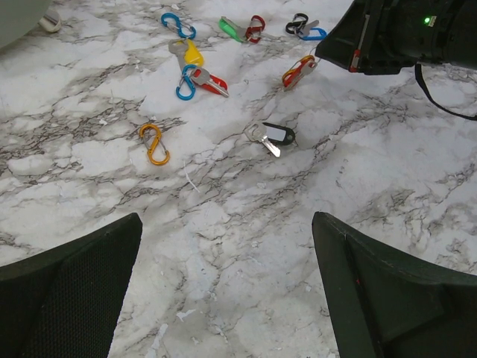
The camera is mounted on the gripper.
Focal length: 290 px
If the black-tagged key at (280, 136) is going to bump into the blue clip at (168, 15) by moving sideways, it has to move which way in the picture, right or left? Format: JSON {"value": "left"}
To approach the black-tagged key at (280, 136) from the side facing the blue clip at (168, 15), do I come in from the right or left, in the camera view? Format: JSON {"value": "left"}
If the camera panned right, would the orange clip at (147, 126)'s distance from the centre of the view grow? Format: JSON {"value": "yes"}
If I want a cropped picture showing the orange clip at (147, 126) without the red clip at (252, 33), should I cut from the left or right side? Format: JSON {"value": "right"}
